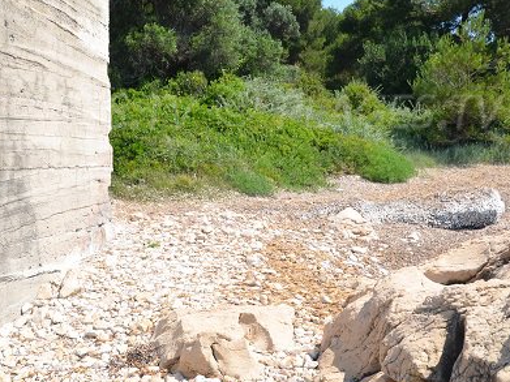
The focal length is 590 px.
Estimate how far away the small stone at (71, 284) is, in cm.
373.8
